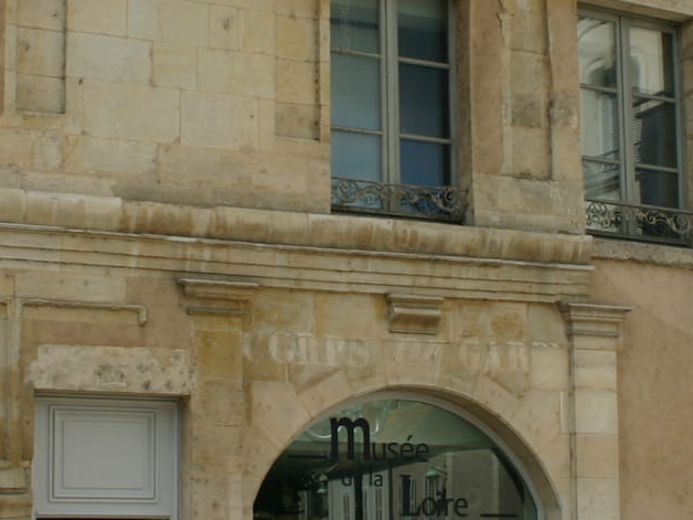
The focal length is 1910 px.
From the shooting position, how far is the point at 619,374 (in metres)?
12.0

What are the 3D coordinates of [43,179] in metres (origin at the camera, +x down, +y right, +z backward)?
(-0.44, -1.66, -10.35)

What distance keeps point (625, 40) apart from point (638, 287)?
1.72 meters

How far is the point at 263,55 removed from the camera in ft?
36.7

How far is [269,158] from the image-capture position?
436 inches

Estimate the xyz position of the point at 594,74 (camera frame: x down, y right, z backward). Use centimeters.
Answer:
(-122, 163, -1262)

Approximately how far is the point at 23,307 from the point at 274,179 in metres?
1.75

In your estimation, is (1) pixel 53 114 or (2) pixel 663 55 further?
(2) pixel 663 55

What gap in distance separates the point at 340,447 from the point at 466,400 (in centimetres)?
83

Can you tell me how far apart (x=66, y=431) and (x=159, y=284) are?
3.13 ft

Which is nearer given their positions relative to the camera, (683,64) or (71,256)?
(71,256)

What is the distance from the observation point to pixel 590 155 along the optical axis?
1246cm

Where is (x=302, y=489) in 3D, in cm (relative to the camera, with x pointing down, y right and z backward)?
(133, -25, -1111)

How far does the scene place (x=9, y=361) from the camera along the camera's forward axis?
33.1 ft

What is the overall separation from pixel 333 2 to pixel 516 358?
244 centimetres

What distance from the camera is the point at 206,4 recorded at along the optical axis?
1106 centimetres

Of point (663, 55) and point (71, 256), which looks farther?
point (663, 55)

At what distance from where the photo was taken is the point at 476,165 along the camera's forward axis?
11750mm

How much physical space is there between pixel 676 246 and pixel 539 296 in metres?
1.26

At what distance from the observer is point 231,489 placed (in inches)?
420

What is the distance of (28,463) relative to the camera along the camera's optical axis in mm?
10053
